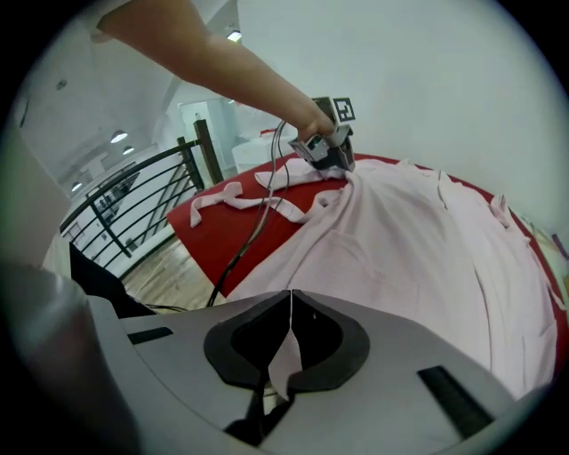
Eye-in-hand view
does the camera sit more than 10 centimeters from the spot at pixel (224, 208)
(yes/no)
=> yes
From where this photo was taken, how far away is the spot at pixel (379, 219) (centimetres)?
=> 18.6 centimeters
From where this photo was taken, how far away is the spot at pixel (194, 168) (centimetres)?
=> 158.7 centimeters
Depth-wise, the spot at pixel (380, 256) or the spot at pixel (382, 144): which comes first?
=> the spot at pixel (380, 256)
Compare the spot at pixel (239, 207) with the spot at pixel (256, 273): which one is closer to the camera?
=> the spot at pixel (256, 273)
